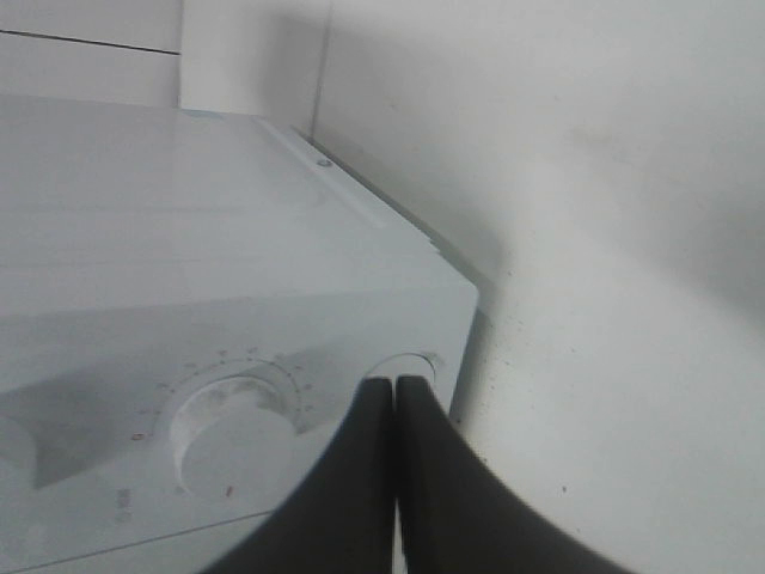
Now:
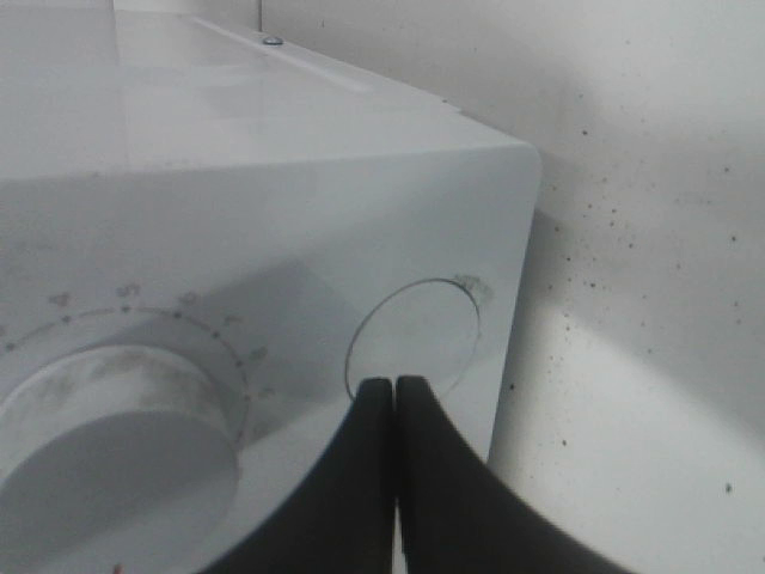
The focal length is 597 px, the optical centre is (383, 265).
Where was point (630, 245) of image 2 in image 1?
[527, 344]
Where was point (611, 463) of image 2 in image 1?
[508, 473]
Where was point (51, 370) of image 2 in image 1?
[212, 386]
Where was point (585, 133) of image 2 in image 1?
[509, 274]
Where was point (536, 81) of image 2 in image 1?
[487, 233]
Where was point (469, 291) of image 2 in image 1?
[430, 361]
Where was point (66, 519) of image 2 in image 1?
[214, 460]
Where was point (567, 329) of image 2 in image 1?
[492, 388]
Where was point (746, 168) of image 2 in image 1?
[580, 314]
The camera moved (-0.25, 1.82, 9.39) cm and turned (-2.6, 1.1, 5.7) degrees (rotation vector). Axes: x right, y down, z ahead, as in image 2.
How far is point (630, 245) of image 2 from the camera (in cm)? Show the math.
In image 1: (527, 344)
Lens distortion: small
With the camera's turn undone = (527, 344) rotated by (2.6, -1.1, -5.7) degrees = (520, 302)
Parallax in x = 520 - 630 = -110 px
Pixels from centre = 520 - 383 = 137 px
Depth = (focal length * move right - pixels from centre * move ahead) / parallax = (597 * (-0.25) - 137 * 9.39) / (-110) = (-149.25 - 1286.43) / (-110) = -1435.68 / (-110) = 13.1 cm
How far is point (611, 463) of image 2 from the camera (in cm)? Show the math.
In image 1: (508, 473)
Lens distortion: small
With the camera's turn undone = (508, 473) rotated by (2.6, -1.1, -5.7) degrees = (513, 430)
Parallax in x = 513 - 611 = -98 px
Pixels from centre = 513 - 383 = 130 px
Depth = (focal length * move right - pixels from centre * move ahead) / parallax = (597 * (-0.25) - 130 * 9.39) / (-98) = (-149.25 - 1220.7) / (-98) = -1369.95 / (-98) = 14.0 cm
